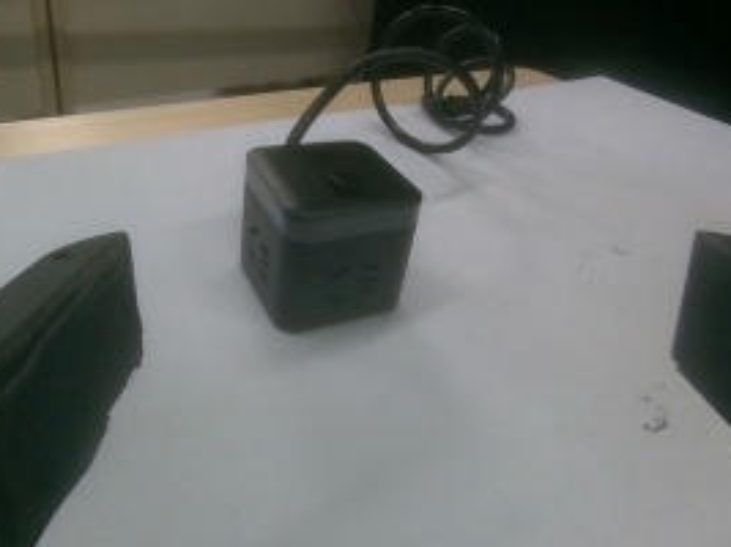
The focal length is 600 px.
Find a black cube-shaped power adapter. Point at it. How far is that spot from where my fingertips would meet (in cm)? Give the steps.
Where the fingertips would meet: at (395, 258), depth ≈ 11.4 cm
Black cube-shaped power adapter: at (329, 201), depth ≈ 22.3 cm
Ahead = object depth - fingertip depth = 22.3 - 11.4 = 10.9 cm
Right of the fingertips ≈ -1.5 cm
Down from the fingertips ≈ -1.4 cm
Straight-line distance = sqrt(ahead^2 + right^2 + down^2) = sqrt(10.9^2 + (-1.5)^2 + (-1.4)^2) = 11.1 cm
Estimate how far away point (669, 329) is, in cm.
27.8
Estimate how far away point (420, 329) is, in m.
0.255
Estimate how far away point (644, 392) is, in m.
0.241
